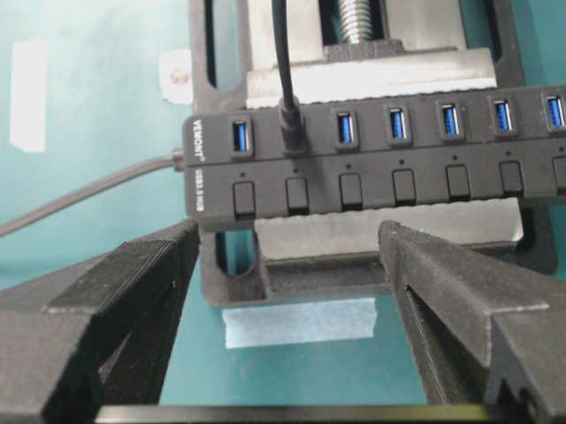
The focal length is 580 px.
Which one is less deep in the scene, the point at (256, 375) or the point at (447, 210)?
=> point at (447, 210)
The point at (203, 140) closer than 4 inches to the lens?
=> nope
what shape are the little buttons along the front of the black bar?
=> they're small upright rectangles.
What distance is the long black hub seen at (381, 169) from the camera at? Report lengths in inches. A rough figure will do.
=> 9
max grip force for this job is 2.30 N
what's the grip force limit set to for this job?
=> the grip force limit is 2.30 N.
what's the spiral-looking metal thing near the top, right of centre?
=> a threaded metal screw
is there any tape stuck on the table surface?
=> yes, there are pale strips of tape stuck on it.
